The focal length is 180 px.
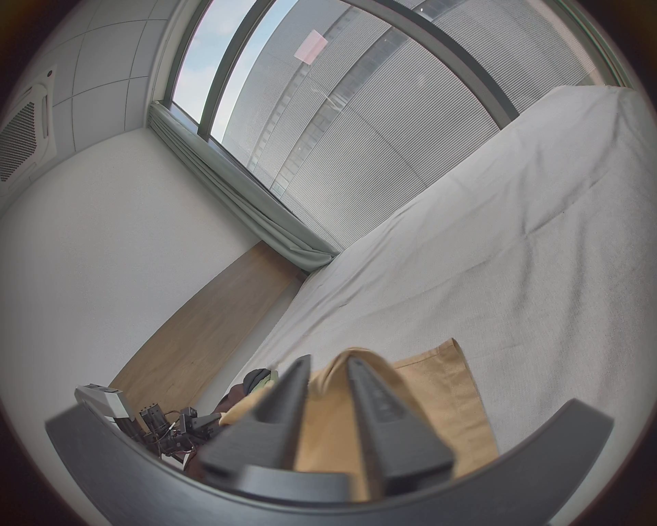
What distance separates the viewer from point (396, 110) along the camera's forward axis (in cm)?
67.6

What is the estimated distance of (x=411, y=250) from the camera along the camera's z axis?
1.474 ft

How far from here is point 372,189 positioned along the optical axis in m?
0.96

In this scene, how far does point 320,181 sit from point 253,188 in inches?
18.47

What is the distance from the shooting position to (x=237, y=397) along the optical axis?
43.7 cm

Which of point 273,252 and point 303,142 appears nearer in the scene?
point 303,142

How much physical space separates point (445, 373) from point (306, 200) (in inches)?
47.41

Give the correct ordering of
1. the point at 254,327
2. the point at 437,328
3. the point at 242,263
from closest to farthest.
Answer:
the point at 437,328 → the point at 254,327 → the point at 242,263

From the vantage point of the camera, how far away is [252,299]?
42.11 inches

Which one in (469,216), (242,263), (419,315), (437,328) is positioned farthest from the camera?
(242,263)

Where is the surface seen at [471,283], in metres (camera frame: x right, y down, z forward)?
(0.213, 0.029, 0.217)

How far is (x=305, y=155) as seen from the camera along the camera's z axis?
39.67 inches

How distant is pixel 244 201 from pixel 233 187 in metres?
0.13

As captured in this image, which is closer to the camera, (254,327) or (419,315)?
(419,315)

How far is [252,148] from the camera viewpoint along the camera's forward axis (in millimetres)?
1109

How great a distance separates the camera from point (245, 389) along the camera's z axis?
17.67 inches

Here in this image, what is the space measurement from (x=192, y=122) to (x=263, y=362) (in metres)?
2.02

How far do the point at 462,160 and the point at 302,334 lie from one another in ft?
3.54

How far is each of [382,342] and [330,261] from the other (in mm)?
926

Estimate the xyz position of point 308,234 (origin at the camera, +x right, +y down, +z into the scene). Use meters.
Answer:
(-0.131, -0.199, 1.201)

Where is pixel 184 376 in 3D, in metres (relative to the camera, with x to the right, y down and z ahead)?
(-0.714, 0.564, 0.640)

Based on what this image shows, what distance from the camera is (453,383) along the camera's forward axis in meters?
0.14
